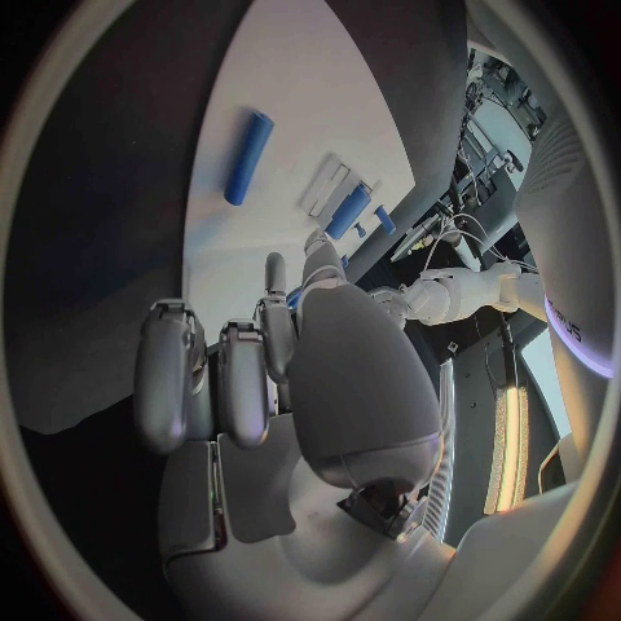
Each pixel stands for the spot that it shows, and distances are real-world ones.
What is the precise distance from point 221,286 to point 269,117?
15.7 cm

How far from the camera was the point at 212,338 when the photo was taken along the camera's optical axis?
29.5 cm

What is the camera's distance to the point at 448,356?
2275 millimetres

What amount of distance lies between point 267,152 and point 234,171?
3.0 cm

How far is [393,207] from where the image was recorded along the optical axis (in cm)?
32.0

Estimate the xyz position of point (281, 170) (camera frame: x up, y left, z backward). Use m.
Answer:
(0.089, 0.020, -0.121)

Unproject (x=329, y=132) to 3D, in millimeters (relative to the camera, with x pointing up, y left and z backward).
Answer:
(116, -19, -113)

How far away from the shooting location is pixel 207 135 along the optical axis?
6.9 cm

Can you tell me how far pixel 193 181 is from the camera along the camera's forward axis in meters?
0.085

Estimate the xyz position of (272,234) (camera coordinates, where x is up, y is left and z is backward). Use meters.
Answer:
(0.066, 0.037, -0.181)

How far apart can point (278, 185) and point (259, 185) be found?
19 millimetres

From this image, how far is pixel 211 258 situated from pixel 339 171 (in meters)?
0.136

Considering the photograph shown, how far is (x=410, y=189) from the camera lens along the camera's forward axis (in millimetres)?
300

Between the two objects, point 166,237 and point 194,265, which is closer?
point 166,237

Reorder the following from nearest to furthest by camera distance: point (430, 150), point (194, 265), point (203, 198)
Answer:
1. point (203, 198)
2. point (194, 265)
3. point (430, 150)

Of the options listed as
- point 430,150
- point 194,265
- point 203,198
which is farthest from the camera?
point 430,150

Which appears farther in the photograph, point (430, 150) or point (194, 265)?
point (430, 150)

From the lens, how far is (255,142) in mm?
77

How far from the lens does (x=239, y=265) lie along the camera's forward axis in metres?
0.188

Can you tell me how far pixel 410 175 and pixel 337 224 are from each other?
0.205 metres

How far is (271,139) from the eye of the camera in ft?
0.312

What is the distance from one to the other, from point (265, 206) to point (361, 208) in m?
0.105

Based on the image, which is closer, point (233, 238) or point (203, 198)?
point (203, 198)
